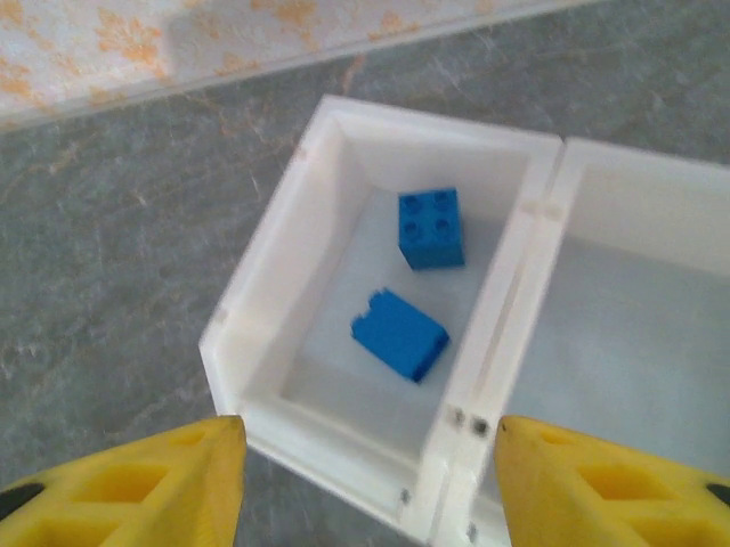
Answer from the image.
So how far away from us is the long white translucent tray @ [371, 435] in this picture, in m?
0.243 meters

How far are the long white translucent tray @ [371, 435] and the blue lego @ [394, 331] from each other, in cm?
6.3 centimeters

